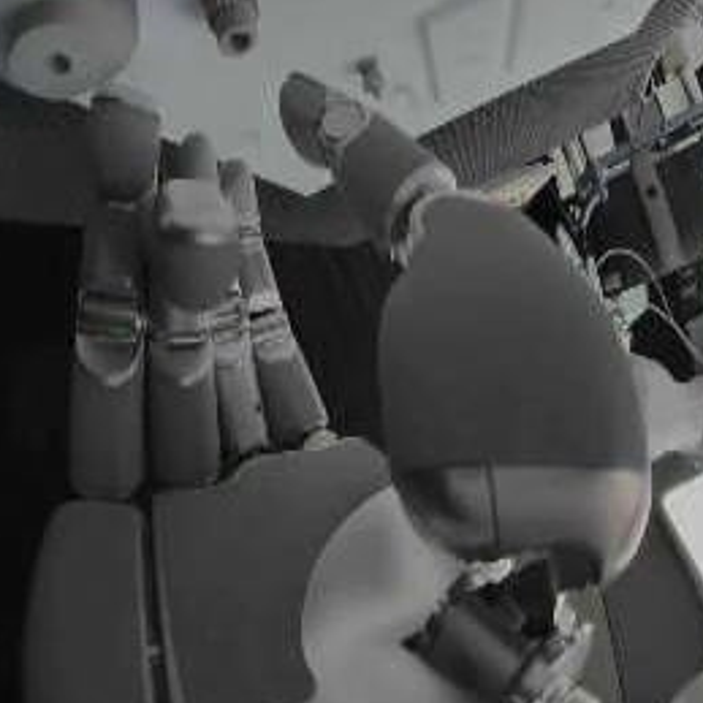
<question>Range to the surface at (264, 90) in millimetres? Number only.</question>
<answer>181</answer>
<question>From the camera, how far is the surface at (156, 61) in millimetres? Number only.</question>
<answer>127</answer>
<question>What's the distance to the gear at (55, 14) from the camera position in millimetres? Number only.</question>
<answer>68</answer>
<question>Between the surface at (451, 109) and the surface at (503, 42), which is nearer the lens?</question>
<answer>surface at (503, 42)</answer>
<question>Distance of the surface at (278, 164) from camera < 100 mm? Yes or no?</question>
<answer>No</answer>
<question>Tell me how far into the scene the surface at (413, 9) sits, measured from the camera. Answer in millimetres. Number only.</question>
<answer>153</answer>
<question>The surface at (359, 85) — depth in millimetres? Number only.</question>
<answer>208</answer>
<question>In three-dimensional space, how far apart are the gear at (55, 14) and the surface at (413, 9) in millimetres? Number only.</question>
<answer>167</answer>
